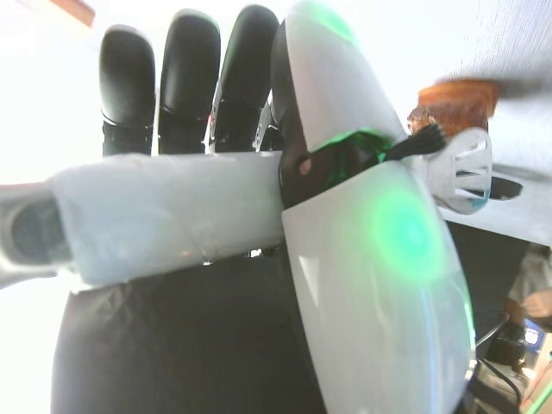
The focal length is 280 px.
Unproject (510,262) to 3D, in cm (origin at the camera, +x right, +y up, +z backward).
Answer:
(79.1, -16.3, -90.1)

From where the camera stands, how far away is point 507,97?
0.152m

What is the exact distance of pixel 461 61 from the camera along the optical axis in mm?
139

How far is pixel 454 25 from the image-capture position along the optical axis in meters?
0.119

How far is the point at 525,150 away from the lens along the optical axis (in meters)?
0.202

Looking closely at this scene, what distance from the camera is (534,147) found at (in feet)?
0.635

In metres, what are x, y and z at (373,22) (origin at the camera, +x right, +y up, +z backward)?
(0.048, 0.098, -0.135)

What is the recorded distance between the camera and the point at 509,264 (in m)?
0.901

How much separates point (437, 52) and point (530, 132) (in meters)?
0.100

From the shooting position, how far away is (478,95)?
0.487 ft

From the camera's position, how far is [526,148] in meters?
0.198

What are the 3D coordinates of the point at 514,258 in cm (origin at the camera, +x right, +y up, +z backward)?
(80.9, -14.9, -90.3)

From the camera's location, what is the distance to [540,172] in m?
0.228

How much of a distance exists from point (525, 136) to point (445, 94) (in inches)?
3.14
